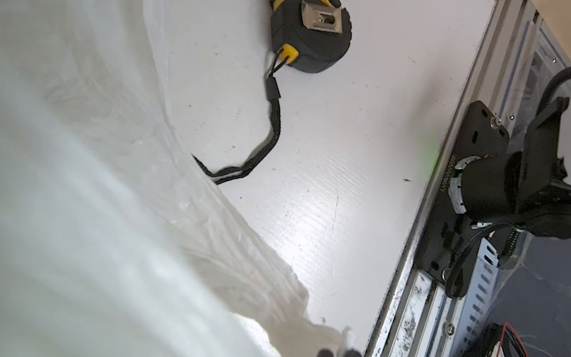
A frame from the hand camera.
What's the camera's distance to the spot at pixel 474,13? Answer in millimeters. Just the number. 379
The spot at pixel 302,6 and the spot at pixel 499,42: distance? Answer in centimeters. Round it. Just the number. 30
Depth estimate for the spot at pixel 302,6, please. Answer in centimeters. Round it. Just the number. 25
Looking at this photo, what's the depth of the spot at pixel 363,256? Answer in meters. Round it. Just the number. 0.29
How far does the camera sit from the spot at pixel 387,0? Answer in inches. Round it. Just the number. 13
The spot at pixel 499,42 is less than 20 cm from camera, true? No
